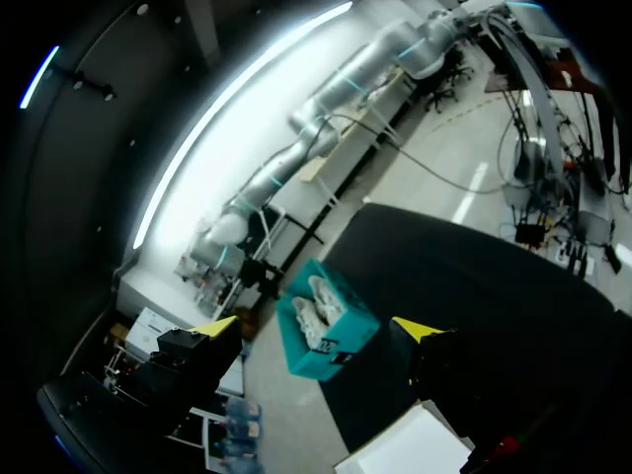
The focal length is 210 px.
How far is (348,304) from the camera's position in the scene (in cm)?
58.4

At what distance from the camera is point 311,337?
692 mm

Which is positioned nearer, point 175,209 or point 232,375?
point 232,375

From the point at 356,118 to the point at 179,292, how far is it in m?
4.155

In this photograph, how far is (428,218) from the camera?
2.184 feet

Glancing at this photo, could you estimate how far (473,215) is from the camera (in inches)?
48.77

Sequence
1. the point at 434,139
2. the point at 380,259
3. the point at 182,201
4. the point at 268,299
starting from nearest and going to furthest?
the point at 380,259 < the point at 434,139 < the point at 182,201 < the point at 268,299

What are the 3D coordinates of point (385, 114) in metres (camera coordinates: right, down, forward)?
(1.282, -2.375, 3.184)

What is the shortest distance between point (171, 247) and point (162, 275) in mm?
616

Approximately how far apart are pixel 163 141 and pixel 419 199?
339.7 cm

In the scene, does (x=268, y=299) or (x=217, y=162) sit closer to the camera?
(x=217, y=162)

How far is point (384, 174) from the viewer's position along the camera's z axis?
268.8 cm

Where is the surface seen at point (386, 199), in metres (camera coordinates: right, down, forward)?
(0.830, -0.501, 2.335)

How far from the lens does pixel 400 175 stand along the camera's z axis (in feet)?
7.719

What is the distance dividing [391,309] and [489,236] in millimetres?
369

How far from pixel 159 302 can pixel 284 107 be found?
3695mm

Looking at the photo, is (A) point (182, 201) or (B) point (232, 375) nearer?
(B) point (232, 375)

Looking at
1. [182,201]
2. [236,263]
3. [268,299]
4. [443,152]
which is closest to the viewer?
[236,263]

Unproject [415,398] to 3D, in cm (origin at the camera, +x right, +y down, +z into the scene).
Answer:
(23.9, 37.8, 35.7)

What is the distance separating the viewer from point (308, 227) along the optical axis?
344.5 centimetres

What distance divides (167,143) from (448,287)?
339.3cm

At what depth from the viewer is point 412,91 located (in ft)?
10.196

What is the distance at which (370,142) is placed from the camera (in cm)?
326.1
